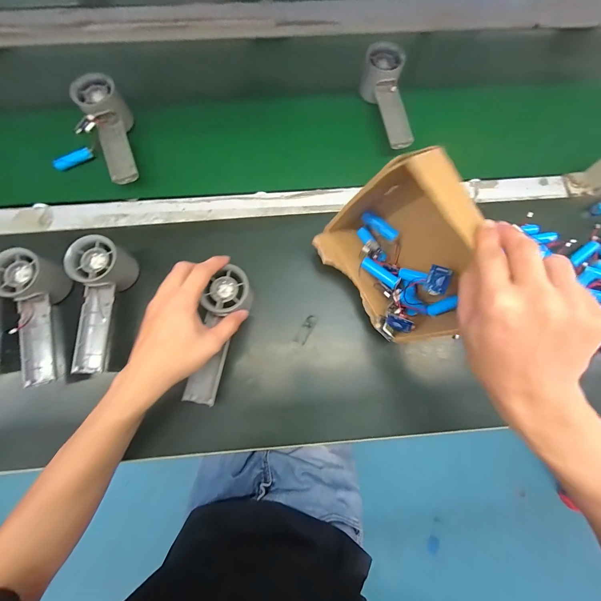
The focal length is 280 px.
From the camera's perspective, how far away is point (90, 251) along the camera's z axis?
330 millimetres

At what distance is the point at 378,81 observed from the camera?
41.8 centimetres

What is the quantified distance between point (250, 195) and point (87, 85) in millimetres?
270

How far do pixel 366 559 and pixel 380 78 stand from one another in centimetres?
71.0

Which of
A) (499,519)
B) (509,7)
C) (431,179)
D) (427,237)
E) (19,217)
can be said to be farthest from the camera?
(509,7)

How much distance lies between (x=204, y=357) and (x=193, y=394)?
0.215 ft

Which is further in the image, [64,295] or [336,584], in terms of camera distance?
[336,584]

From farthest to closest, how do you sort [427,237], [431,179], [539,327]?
[427,237] > [431,179] > [539,327]

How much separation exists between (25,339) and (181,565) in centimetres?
37.9

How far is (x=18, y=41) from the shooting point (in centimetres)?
48.8

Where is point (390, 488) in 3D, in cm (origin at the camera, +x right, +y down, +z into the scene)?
(18.1, 37.8, 55.6)

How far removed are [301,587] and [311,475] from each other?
0.15 metres

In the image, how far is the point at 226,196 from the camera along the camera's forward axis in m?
0.40

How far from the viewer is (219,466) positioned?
459mm

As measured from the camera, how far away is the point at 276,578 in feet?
1.36

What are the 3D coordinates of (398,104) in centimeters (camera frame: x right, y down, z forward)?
(14.5, -29.1, 41.0)

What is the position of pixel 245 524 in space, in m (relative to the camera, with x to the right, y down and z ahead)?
(-0.088, 0.356, 0.440)

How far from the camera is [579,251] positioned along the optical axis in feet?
1.25

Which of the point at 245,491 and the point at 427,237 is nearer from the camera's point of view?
the point at 427,237

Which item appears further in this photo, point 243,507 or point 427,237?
point 243,507

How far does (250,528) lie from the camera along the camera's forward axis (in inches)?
17.30

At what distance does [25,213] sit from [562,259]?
1.969ft

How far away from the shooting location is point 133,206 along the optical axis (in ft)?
1.28
